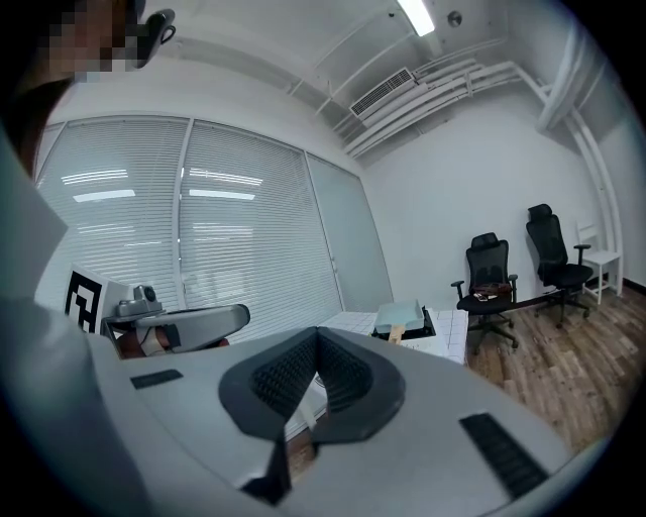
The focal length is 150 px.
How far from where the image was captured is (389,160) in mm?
2044

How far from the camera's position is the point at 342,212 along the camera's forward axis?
1633 millimetres

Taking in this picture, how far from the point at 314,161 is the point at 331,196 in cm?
45.8

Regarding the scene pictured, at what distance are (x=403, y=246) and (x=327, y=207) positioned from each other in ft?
4.28

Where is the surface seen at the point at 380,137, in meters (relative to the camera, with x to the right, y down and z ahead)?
(0.802, -1.651, 1.750)

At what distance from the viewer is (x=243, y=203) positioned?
0.92m

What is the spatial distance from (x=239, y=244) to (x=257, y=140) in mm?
994

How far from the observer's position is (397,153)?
193.5 cm

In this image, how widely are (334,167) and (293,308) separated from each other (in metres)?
1.74

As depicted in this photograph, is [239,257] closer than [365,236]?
Yes

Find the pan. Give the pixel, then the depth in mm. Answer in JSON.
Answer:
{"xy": [402, 312], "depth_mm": 550}

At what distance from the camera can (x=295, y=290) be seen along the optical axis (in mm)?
1019

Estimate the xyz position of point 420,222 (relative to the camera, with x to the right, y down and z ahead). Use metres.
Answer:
(1.337, -0.455, 1.859)

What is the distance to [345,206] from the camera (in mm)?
1709

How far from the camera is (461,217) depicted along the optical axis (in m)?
1.48

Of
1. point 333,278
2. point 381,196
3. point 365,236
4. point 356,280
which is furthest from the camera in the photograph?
point 381,196

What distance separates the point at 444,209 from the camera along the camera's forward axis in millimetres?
1616

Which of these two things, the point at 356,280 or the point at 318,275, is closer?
the point at 318,275
